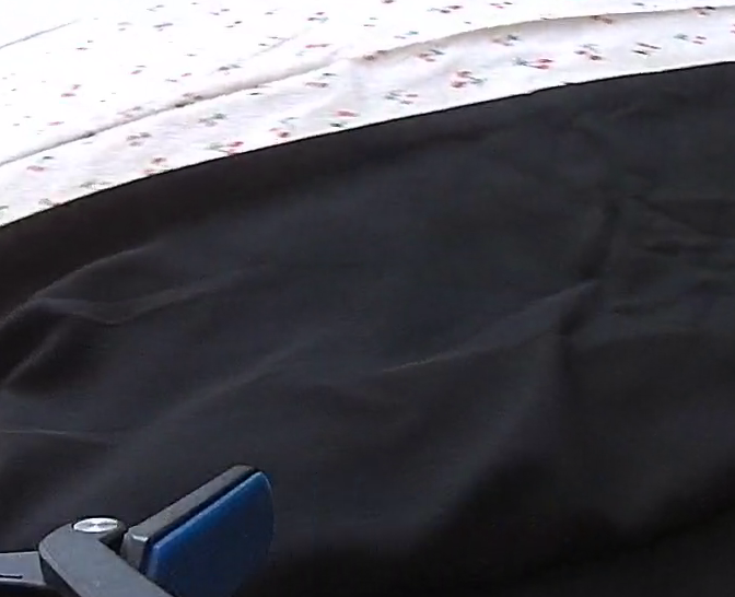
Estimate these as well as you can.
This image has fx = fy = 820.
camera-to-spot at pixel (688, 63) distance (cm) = 36.7
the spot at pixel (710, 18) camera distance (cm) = 40.2
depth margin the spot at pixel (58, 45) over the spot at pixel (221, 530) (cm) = 40.6
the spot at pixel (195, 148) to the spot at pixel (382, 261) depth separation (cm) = 9.9
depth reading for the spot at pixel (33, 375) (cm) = 28.2
